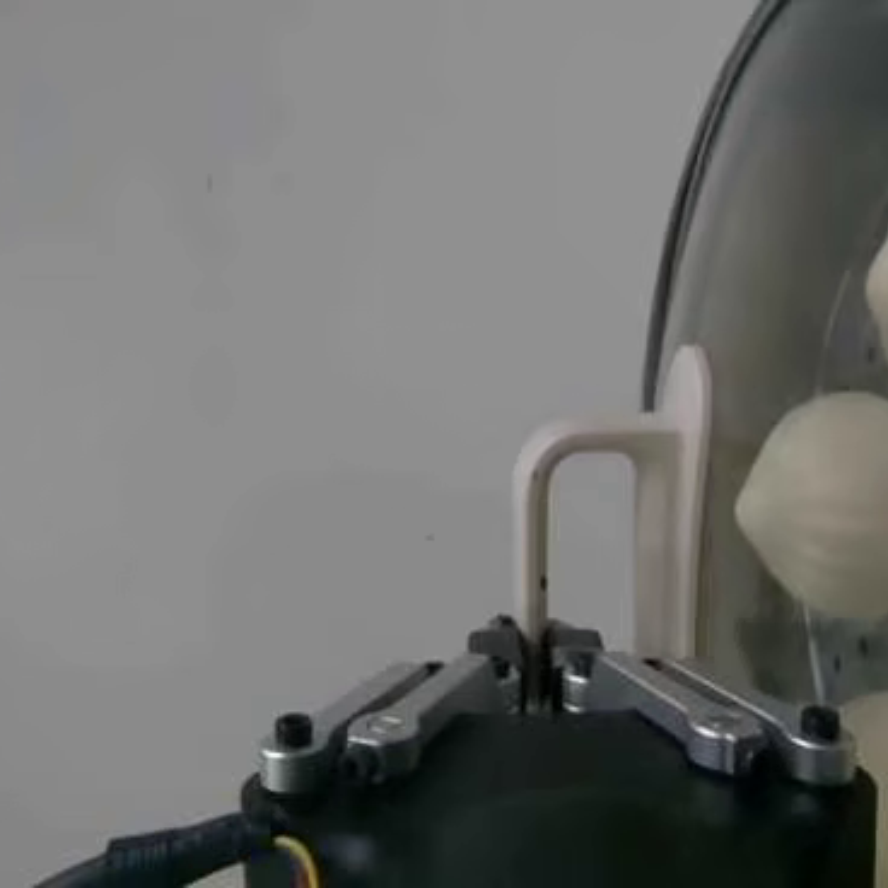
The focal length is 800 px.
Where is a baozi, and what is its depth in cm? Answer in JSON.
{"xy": [833, 507], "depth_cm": 25.2}
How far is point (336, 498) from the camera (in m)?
0.526
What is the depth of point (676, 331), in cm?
30.8
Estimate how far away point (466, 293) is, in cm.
50.1
